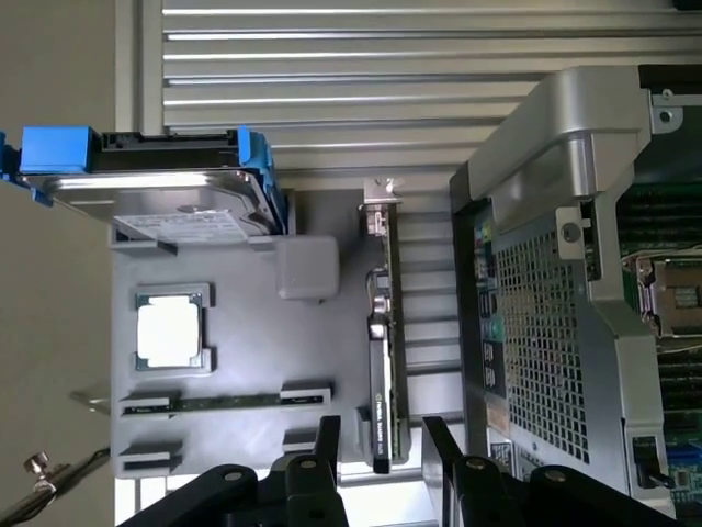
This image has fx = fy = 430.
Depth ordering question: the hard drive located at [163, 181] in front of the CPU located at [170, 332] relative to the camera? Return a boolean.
True

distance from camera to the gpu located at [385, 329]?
9.9 in

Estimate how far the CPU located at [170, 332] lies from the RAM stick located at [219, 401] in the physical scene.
2.4 in

